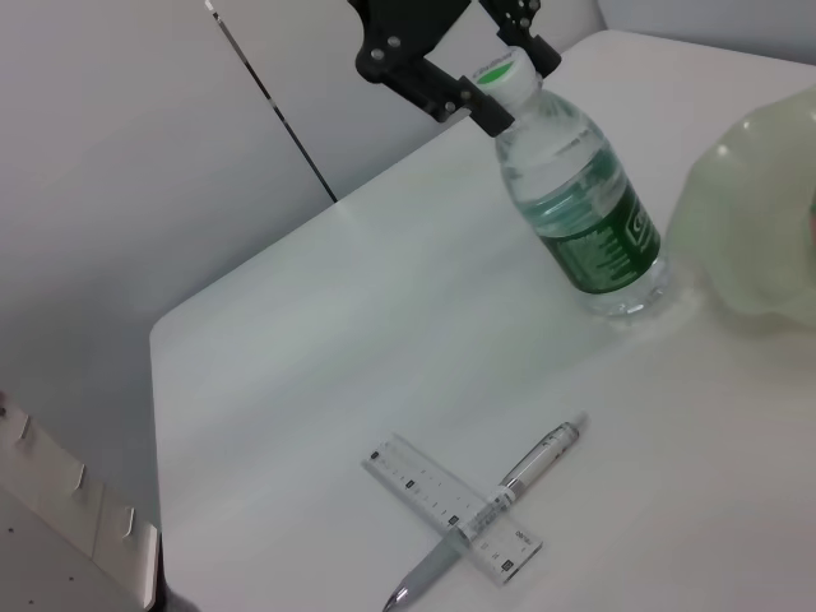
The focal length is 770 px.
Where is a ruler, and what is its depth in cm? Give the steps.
Position in the image: (502, 545)
Edges: (432, 527), (468, 485)
Size in pixels = sqrt((468 - 432)^2 + (527 - 485)^2) = 55 px
Actual size: about 2.9 cm
Depth = focal length * actual size / size in pixels = 770 * 2.9 / 55 = 40.6 cm
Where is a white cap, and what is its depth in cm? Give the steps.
Position in the image: (508, 79)
Edges: (489, 94), (532, 64)
Size in pixels = sqrt((532 - 489)^2 + (94 - 64)^2) = 52 px
Actual size: about 2.5 cm
Depth = focal length * actual size / size in pixels = 770 * 2.5 / 52 = 37.0 cm
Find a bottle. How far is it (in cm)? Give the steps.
Position in the image: (568, 184)
Edges: (523, 215), (614, 154)
Size in pixels = sqrt((614 - 523)^2 + (215 - 154)^2) = 110 px
Actual size: about 5.6 cm
Depth = focal length * actual size / size in pixels = 770 * 5.6 / 110 = 39.2 cm
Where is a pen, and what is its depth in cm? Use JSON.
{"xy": [446, 553], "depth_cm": 39.5}
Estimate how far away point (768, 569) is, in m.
0.32
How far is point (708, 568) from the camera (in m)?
0.33
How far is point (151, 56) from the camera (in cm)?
72.4
